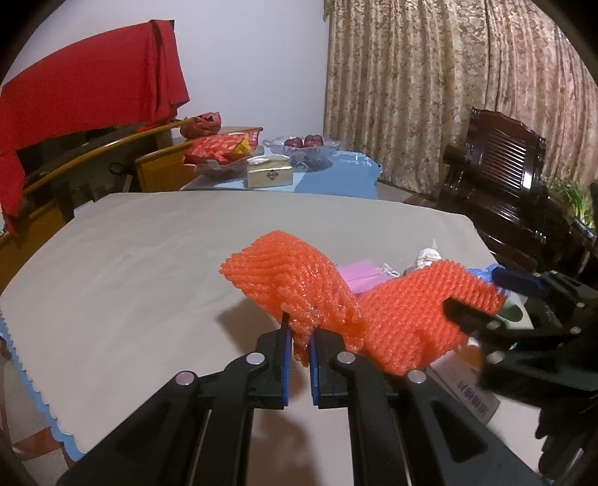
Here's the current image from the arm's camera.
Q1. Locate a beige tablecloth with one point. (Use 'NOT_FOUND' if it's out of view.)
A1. (131, 262)

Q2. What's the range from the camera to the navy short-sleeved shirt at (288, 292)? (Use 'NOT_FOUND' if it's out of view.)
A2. NOT_FOUND

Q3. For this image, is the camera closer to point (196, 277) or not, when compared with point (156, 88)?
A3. yes

